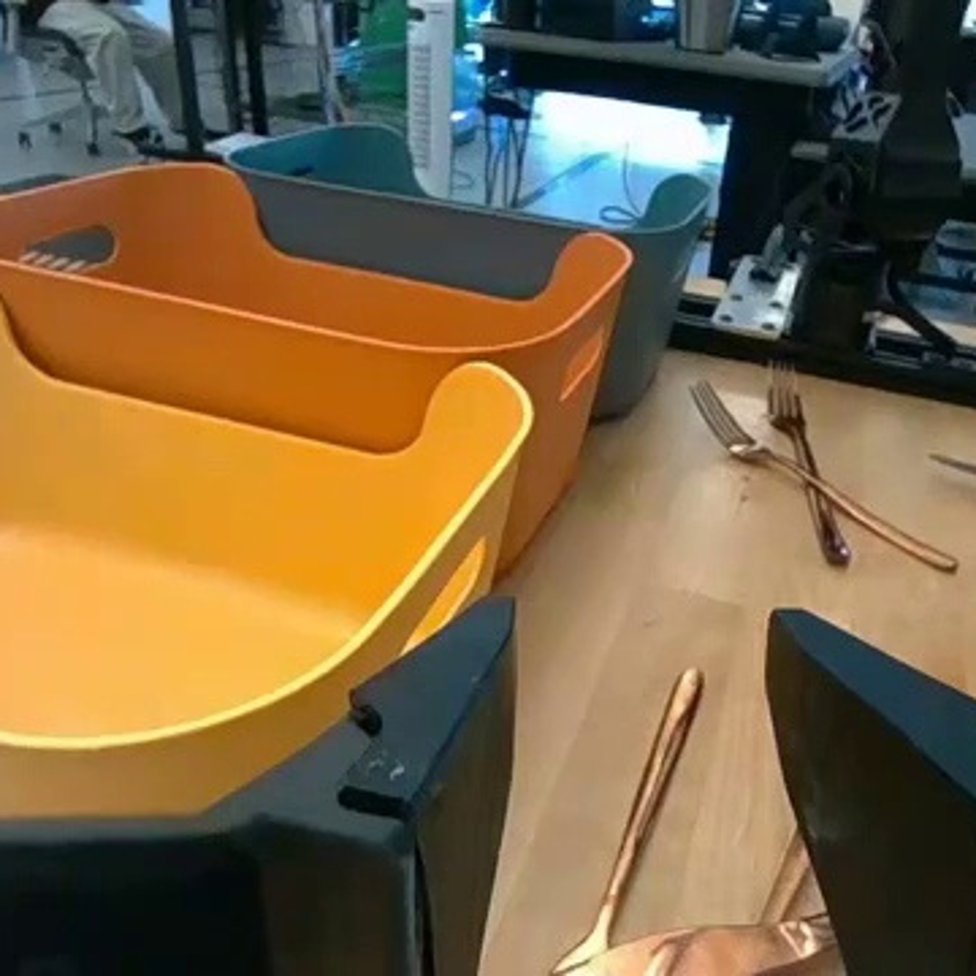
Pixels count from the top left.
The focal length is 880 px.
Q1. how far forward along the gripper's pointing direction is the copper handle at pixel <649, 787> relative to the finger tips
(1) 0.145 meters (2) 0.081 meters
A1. 1

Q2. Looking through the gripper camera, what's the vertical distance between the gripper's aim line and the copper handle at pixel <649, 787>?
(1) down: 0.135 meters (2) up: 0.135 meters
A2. 1

